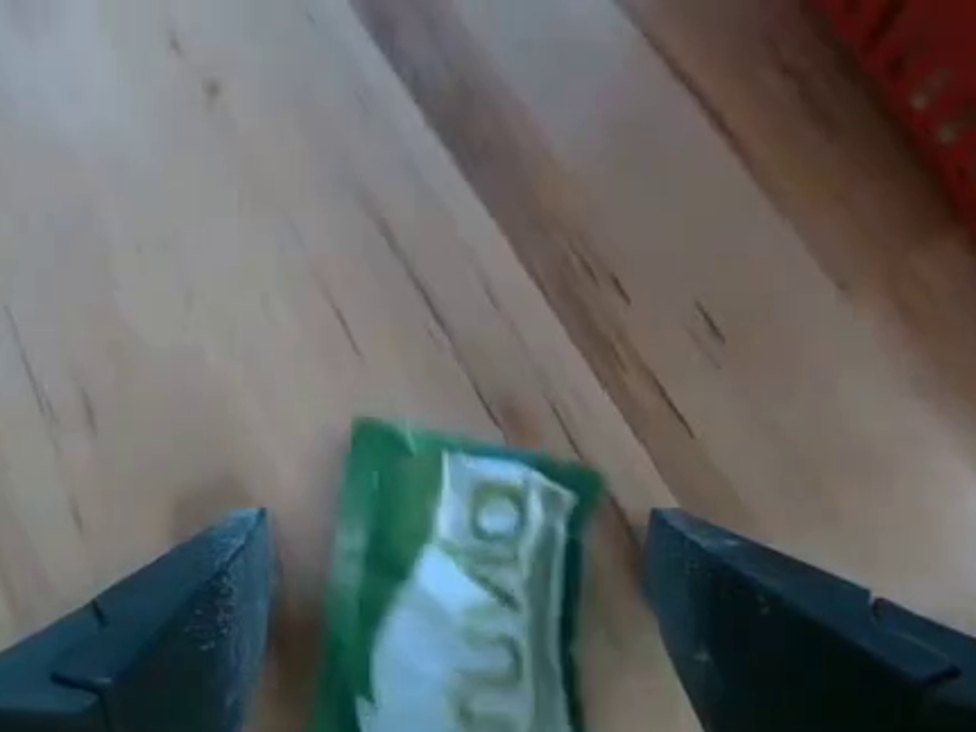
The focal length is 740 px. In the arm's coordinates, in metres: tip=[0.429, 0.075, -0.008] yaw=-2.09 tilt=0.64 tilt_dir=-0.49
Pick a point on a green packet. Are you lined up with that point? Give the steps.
Green packet: pixel (449, 710)
Where the gripper would land, going straight down: (468, 535)
Error right in the picture ≈ -0.004 m
Error up in the picture ≈ -0.023 m
Picture right, in the arm's axes = (cos(yaw), sin(yaw)) = (cos(-2.09), sin(-2.09)) = (-0.496, -0.868)
Picture up, in the arm's axes = (-sin(yaw), cos(yaw)) = (0.868, -0.496)
Move = error right × picture right + error up × picture up = -0.004 × (-0.496, -0.868) + (-0.023) × (0.868, -0.496) = (-0.018, 0.015) m
Target = tip + move = (0.429, 0.075) + (-0.018, 0.015) = (0.411, 0.090) m
Length of the move = √((-0.018)² + 0.015²) = 0.023 m
Lined up (within 0.02 m)? 0.023 ≥ 0.02, so no
